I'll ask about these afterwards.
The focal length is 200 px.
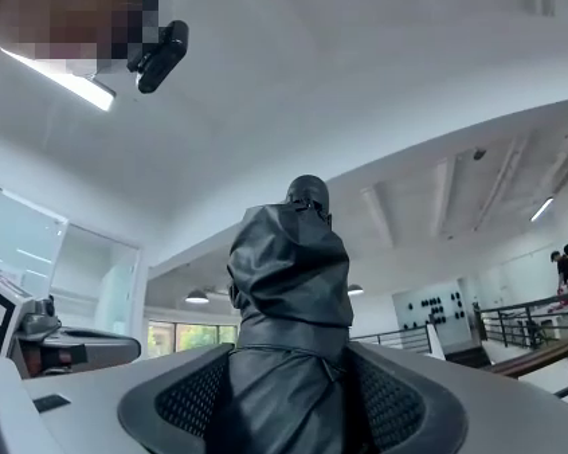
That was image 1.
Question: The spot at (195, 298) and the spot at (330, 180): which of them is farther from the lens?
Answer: I'd go with the spot at (195, 298).

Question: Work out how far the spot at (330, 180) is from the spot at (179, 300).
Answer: The distance is about 5.41 metres.

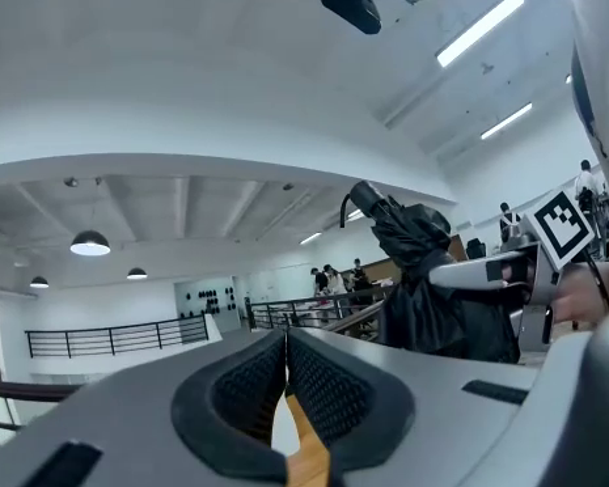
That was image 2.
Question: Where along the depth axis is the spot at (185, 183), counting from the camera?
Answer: Roughly 3.41 metres from the viewpoint.

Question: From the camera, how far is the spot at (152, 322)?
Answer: 4.80 metres from the camera.

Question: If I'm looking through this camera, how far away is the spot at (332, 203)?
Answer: Close to 5.93 metres.

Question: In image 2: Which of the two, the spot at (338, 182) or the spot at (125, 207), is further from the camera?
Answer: The spot at (125, 207) is farther.

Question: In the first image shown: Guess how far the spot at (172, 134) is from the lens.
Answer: Looks like 2.48 metres.

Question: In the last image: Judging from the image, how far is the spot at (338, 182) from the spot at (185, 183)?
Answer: About 3.14 metres, straight-line.

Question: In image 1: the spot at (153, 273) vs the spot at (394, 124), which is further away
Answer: the spot at (153, 273)

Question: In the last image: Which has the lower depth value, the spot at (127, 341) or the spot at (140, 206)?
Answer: Looks like the spot at (140, 206).

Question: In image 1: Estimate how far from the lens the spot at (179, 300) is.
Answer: About 5.04 metres.

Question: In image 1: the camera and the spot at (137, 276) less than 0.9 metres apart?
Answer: No.

